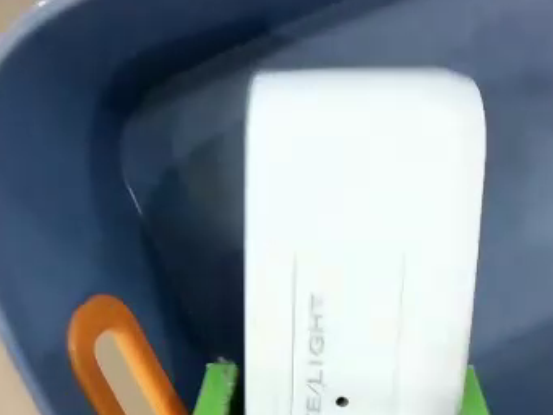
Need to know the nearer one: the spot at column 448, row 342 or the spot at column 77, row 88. spot at column 448, row 342
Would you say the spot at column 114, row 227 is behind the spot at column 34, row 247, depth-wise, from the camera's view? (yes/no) Yes
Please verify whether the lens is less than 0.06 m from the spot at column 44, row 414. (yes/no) No
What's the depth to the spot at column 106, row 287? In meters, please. 0.150
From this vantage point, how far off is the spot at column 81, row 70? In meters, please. 0.133
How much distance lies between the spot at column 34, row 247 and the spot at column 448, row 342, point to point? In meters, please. 0.090
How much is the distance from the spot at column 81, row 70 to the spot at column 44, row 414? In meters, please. 0.078
